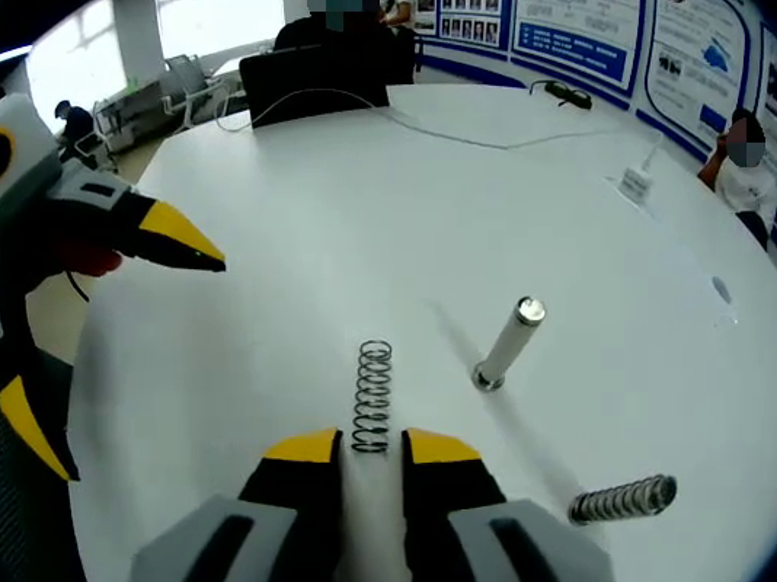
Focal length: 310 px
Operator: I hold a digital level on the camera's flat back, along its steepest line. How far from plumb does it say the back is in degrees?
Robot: Roughly 49 degrees.
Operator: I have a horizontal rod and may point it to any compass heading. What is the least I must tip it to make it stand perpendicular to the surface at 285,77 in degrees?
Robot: Roughly 16 degrees.
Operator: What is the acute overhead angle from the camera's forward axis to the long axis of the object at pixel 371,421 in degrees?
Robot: Roughly 1 degree.
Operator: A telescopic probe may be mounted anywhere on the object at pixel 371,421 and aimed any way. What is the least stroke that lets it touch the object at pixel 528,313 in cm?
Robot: Roughly 4.0cm.
